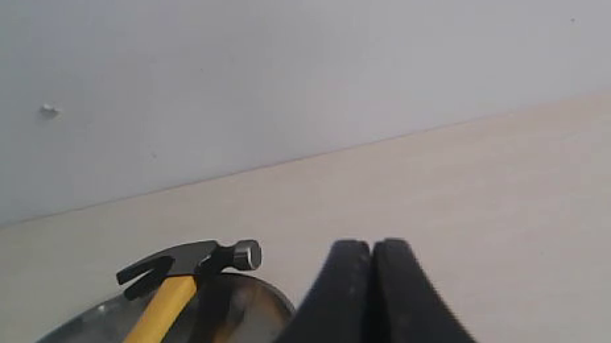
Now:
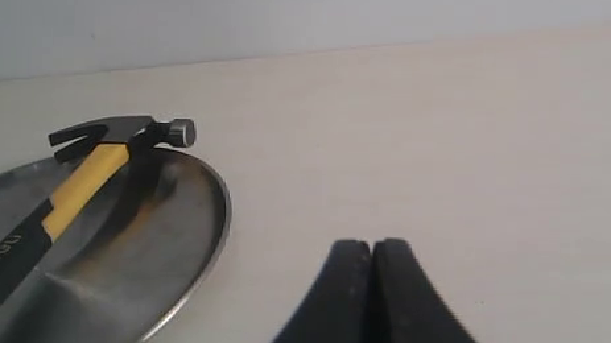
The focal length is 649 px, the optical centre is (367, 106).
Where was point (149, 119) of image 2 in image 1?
[214, 244]
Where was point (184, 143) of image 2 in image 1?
[249, 265]
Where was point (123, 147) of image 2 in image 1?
[189, 278]
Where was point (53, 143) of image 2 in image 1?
[121, 281]
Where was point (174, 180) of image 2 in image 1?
[244, 306]
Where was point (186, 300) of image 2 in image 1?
out of view
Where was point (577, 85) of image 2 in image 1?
out of view
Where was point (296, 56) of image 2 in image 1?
[352, 149]
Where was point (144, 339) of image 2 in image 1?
out of view
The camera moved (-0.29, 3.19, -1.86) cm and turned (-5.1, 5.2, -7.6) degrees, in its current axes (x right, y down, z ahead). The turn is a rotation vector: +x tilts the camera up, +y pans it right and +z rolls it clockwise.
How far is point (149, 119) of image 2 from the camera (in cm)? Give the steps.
In image 1: (214, 244)
Lens distortion: small
With the camera's turn undone = (214, 244) rotated by (5.1, -5.2, 7.6) degrees = (139, 162)
Disparity in y = 162 - 119 = 43 px
Pixels from centre = 162 - 106 = 56 px
Depth = (focal length * move down - pixels from centre * move ahead) / disparity = (649 * 3.19 - 56 * (-1.86)) / 43 = (2070.31 - (-104.16)) / 43 = 2174.47 / 43 = 50.6 cm
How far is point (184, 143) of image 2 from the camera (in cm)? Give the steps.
In image 1: (249, 265)
Lens distortion: small
With the camera's turn undone = (249, 265) rotated by (5.1, -5.2, 7.6) degrees = (173, 187)
Disparity in y = 187 - 143 = 44 px
Pixels from centre = 187 - 106 = 81 px
Depth = (focal length * move down - pixels from centre * move ahead) / disparity = (649 * 3.19 - 81 * (-1.86)) / 44 = (2070.31 - (-150.66)) / 44 = 2220.97 / 44 = 50.5 cm
